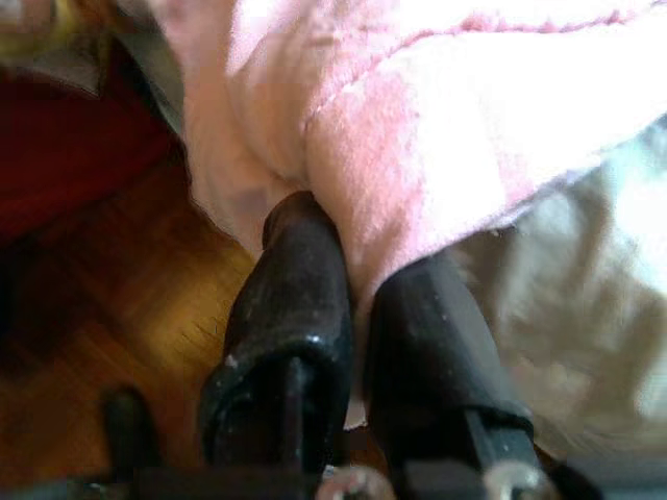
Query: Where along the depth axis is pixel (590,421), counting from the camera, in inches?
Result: 9.5 in
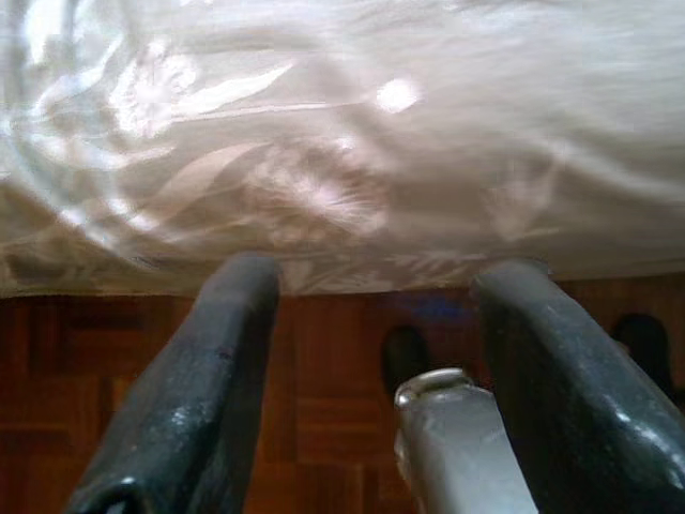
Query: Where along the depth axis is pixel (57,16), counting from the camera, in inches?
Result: 12.2 in
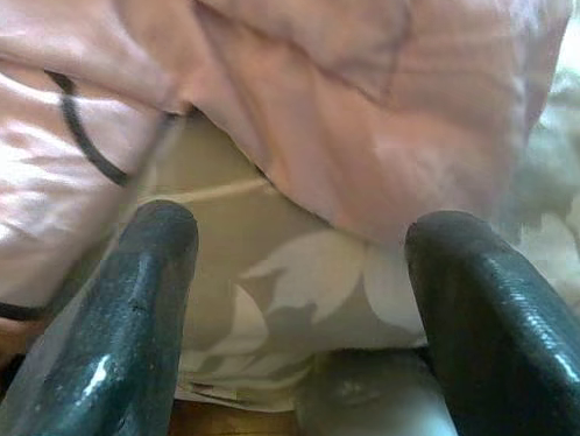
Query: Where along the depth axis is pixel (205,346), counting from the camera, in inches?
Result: 8.4 in
